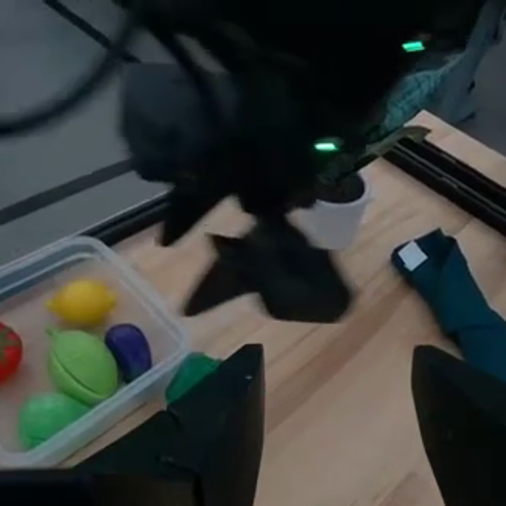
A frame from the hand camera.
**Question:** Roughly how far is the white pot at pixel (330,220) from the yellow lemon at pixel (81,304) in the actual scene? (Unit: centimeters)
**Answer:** 28.0

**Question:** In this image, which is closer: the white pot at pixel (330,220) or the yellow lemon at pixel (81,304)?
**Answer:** yellow lemon

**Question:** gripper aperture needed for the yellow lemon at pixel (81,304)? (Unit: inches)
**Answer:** 1.9

